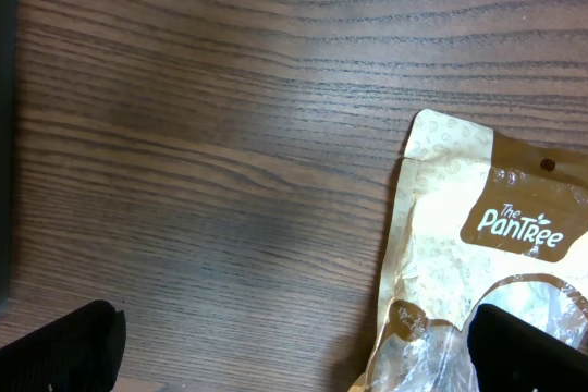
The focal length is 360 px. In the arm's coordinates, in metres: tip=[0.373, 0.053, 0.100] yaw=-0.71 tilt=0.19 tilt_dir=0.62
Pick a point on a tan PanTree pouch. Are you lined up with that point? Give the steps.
Tan PanTree pouch: pixel (512, 234)
Where the gripper would land: (276, 205)
Error right in the picture ≈ 0.131 m
Error up in the picture ≈ -0.014 m
Picture right, in the arm's axes = (cos(yaw), sin(yaw)) = (cos(-0.71), sin(-0.71)) = (0.758, -0.652)
Picture up, in the arm's axes = (-sin(yaw), cos(yaw)) = (0.652, 0.758)
Move = error right * picture right + error up * picture up = 0.131 * (0.758, -0.652) + (-0.014) * (0.652, 0.758) = (0.090, -0.096) m
Goal = tip + move = (0.373, 0.053) + (0.090, -0.096) = (0.463, -0.043) m
Distance to move = sqrt(0.090^2 + (-0.096)^2) = 0.132 m
Lined up (within 0.02 m)? 0.132 >= 0.02, so no
